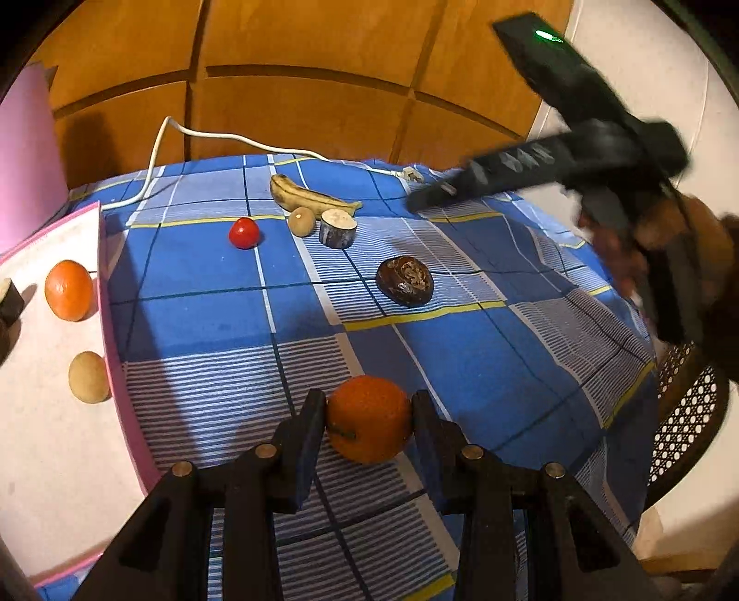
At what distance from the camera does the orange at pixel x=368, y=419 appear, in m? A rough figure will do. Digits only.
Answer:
0.10
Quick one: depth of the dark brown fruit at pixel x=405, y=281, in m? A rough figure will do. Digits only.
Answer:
0.20
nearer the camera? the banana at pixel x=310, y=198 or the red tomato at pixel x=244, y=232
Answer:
red tomato
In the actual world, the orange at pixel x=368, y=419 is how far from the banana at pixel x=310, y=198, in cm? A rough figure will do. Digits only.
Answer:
21
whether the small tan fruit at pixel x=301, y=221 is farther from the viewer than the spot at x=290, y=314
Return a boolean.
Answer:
true
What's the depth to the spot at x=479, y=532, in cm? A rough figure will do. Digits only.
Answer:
5
